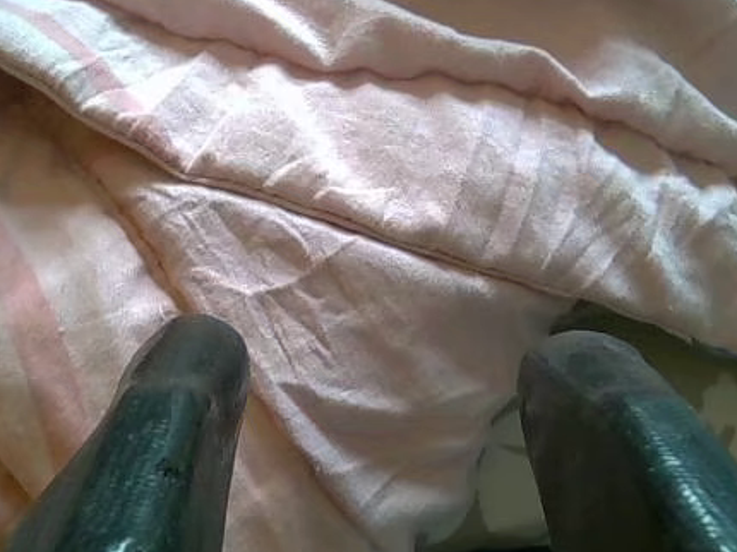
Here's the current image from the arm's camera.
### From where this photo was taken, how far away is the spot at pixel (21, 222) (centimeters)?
Roughly 15.8 cm.

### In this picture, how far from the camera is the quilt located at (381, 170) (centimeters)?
Roughly 17.3 cm.

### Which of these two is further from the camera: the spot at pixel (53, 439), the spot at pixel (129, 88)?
The spot at pixel (129, 88).

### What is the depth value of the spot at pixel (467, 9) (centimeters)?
Roughly 19.3 cm.

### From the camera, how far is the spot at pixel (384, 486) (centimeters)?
Roughly 16.5 cm.

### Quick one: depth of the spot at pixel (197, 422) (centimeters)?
Roughly 6.9 cm.

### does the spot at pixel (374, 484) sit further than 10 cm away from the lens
Yes.

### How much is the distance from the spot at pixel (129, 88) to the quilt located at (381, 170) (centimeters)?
Roughly 6.5 cm.

